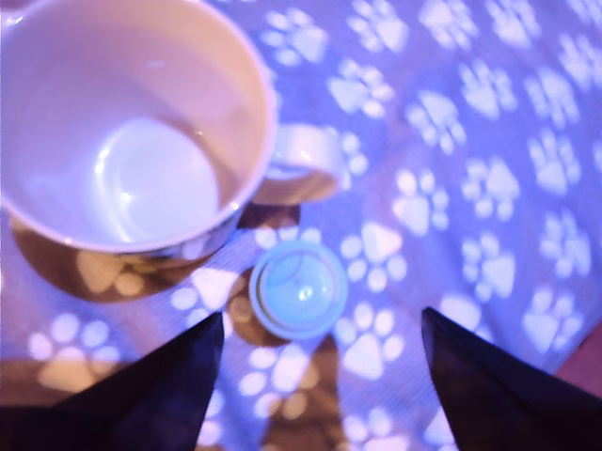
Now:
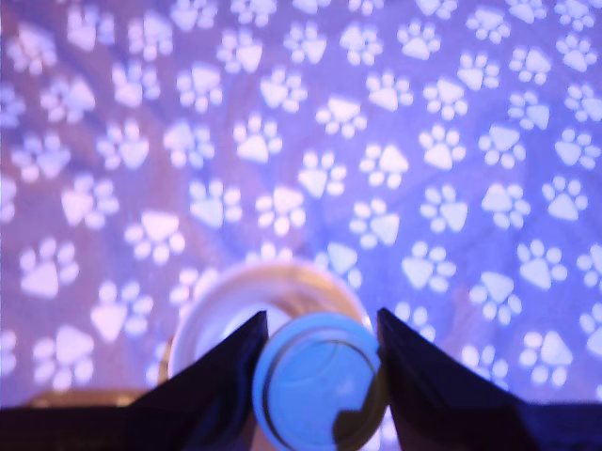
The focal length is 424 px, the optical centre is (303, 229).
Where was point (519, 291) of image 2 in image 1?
[464, 118]
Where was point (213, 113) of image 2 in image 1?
out of view
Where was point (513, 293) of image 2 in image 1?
[456, 120]
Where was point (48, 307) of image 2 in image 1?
out of view
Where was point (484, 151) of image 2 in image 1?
out of view
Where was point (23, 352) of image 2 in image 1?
out of view
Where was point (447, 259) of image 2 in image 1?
[382, 82]
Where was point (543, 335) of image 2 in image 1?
[489, 165]
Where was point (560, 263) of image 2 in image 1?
[508, 91]
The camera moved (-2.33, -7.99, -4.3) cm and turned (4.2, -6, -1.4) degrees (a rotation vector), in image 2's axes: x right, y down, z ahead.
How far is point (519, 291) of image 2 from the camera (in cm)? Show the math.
Match in image 1: (464, 118)
Lens distortion: small
Corrected for the turn = (464, 118) rotated by (-4.2, 6, 1.4) degrees = (516, 151)
Disparity in y = 151 − 291 = -140 px
Pixels from centre = 151 − 229 = -78 px
Depth = (focal length × move down − pixels from centre × move ahead) ÷ disparity = (424 × (-7.99) − (-78) × (-4.3)) ÷ (-140) = (-3387.76 − 335.4) ÷ (-140) = -3723.16 ÷ (-140) = 26.6 cm
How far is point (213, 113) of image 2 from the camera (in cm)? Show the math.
Match in image 1: out of view, so can't triangulate
Depth ≈ 28.4 cm
